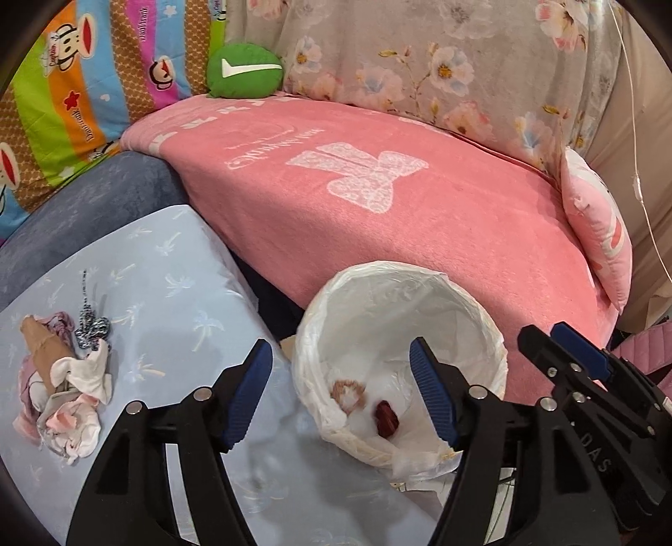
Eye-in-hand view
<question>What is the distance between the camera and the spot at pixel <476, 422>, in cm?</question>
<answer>Roughly 6.1 centimetres.</answer>
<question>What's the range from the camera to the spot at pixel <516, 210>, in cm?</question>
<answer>Roughly 44.7 centimetres.</answer>
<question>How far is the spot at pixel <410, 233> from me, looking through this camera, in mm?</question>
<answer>Roughly 348 millimetres.</answer>
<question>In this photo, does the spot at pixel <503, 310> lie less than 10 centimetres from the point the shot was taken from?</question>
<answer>Nope.</answer>
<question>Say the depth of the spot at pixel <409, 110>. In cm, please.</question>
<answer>Roughly 77.2 centimetres.</answer>
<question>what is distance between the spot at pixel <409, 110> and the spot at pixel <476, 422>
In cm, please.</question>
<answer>Roughly 97.6 centimetres.</answer>
